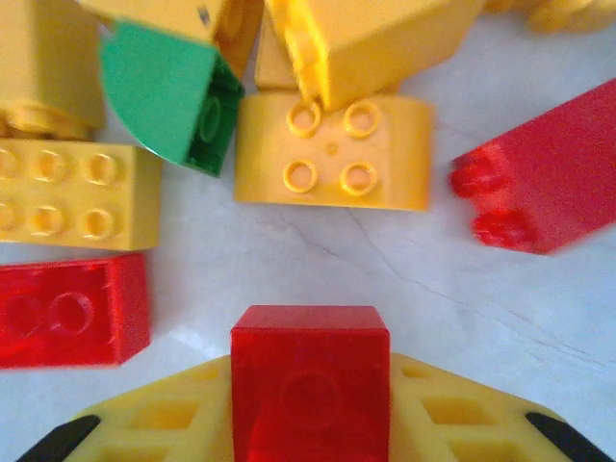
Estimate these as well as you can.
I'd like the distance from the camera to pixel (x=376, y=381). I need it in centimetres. 7.6 centimetres
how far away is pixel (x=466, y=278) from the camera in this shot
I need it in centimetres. 12.3 centimetres
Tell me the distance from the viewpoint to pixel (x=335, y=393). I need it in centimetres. 7.7 centimetres
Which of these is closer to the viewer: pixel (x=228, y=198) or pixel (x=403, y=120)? pixel (x=403, y=120)
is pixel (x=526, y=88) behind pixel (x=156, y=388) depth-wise yes
